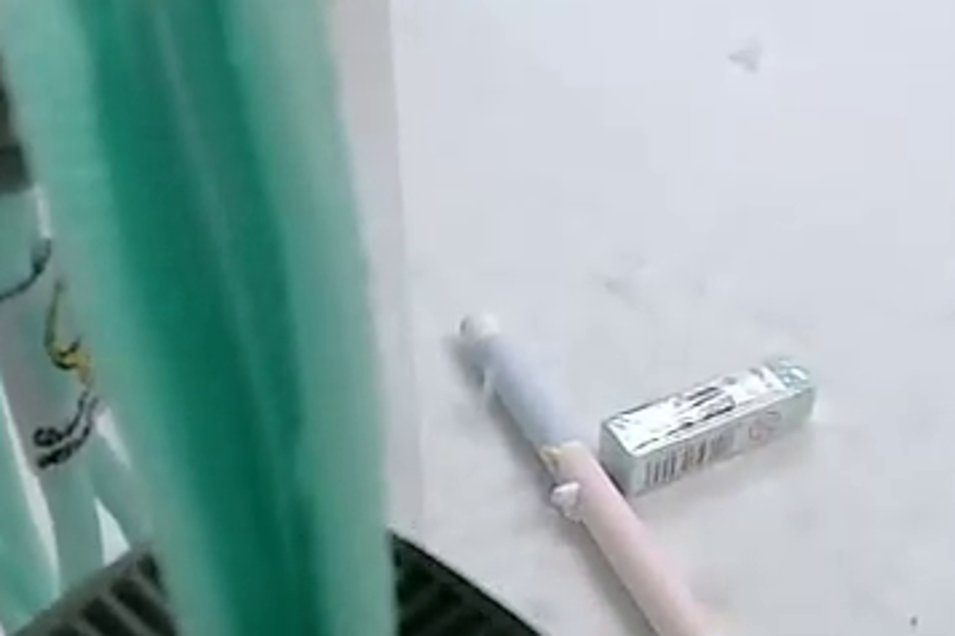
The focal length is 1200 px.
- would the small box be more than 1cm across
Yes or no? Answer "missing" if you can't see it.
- yes
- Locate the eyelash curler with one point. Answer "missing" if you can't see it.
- missing
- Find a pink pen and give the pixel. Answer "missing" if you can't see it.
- (608, 522)
